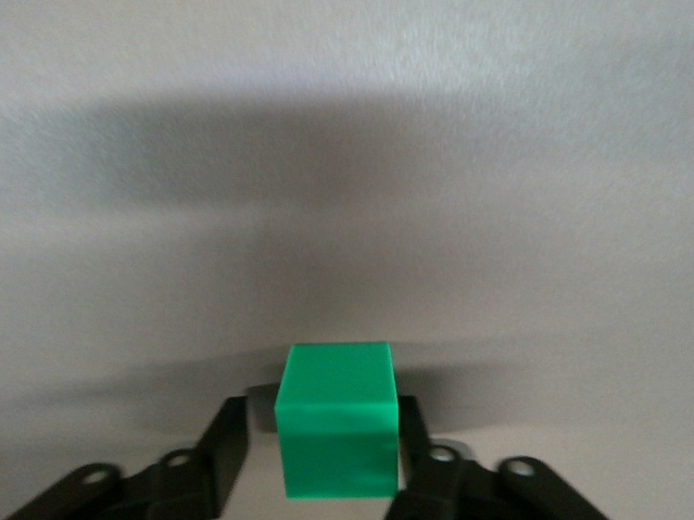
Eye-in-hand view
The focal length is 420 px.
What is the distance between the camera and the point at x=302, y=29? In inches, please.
~4.4 inches
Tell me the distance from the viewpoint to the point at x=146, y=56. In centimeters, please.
~11.6 centimeters
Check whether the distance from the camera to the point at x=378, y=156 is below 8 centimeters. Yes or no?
no
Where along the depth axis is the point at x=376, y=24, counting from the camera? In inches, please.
~4.4 inches
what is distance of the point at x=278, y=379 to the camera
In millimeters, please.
~150 millimeters
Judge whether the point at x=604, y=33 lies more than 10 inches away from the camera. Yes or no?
no
